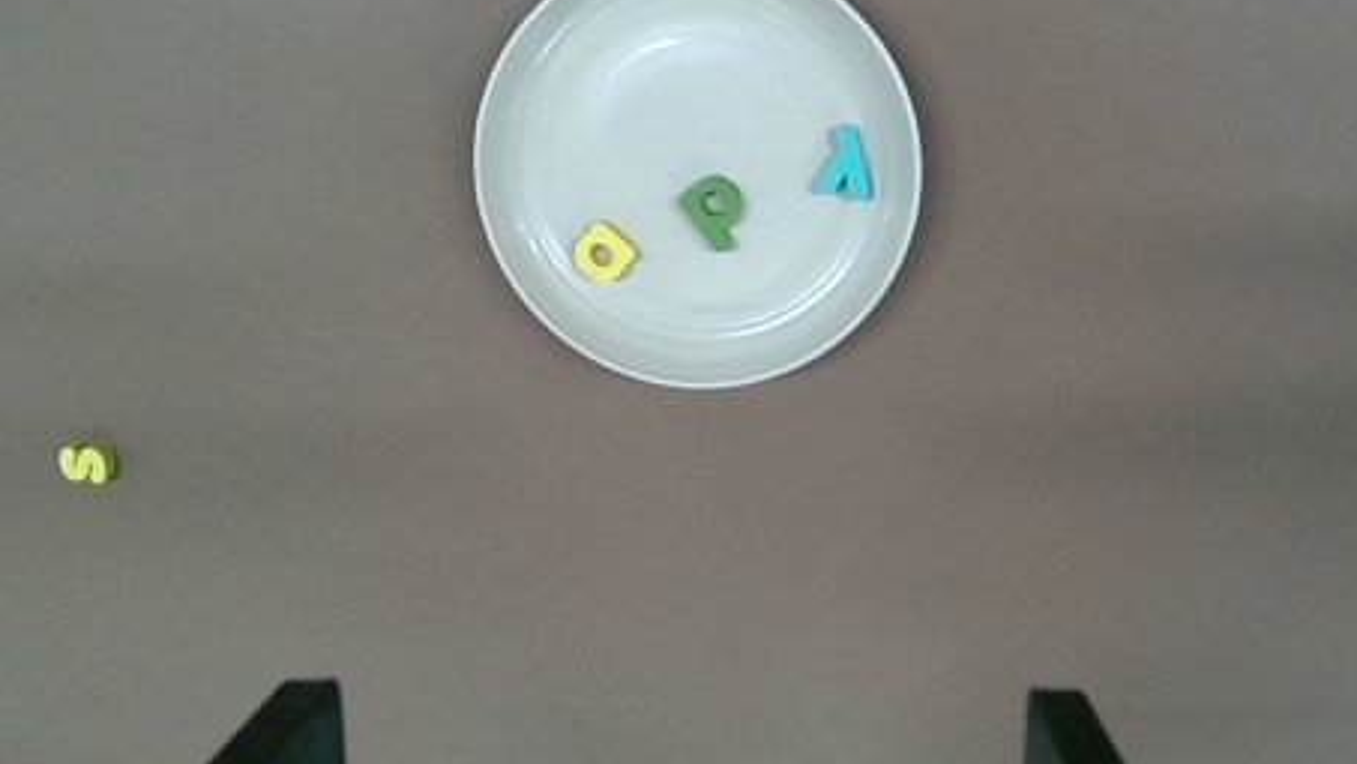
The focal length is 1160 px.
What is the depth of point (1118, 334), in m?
0.54
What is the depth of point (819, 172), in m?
0.53
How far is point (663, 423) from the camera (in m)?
0.57
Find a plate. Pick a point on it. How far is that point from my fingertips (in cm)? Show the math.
Where the fingertips would meet: at (695, 714), depth: about 16.4 cm
Plate: at (687, 64), depth: about 51.9 cm
Ahead = object depth - fingertip depth = 51.9 - 16.4 = 35.5 cm
Right of the fingertips: about -2.7 cm
Down from the fingertips: about -16.2 cm
Straight-line distance = sqrt(ahead^2 + right^2 + down^2) = sqrt(35.5^2 + (-2.7)^2 + (-16.2)^2) = 39.1 cm
